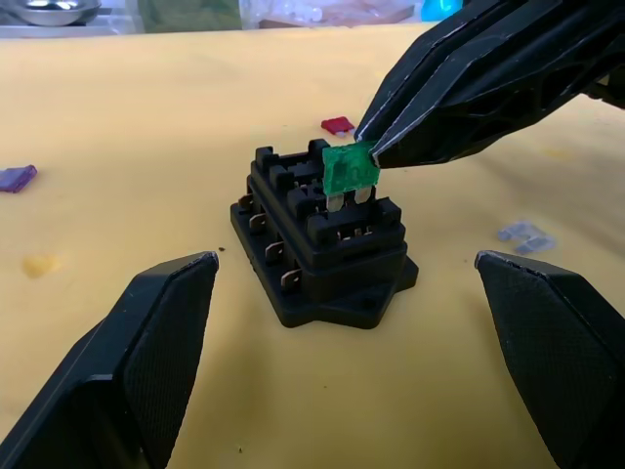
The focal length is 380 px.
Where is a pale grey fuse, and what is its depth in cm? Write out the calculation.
Location: (523, 232)
Edge pixels: (506, 225), (542, 251)
Size in pixels = sqrt((542 - 506)^2 + (251 - 225)^2) = 44 px
True size ≈ 1.8 cm
Depth = focal length * true size / size in pixels = 380 * 1.8 / 44 = 15.5 cm
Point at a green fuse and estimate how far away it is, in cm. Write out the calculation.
Location: (349, 169)
Edge pixels: (324, 180), (378, 171)
Size in pixels = sqrt((378 - 324)^2 + (180 - 171)^2) = 55 px
True size ≈ 1.6 cm
Depth = focal length * true size / size in pixels = 380 * 1.6 / 55 = 11.1 cm
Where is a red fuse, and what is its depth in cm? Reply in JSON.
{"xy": [338, 126], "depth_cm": 24.2}
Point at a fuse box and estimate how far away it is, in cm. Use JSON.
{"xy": [321, 244], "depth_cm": 11.5}
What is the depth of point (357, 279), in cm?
12.2
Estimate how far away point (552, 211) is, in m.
0.185
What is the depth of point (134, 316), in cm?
6.6
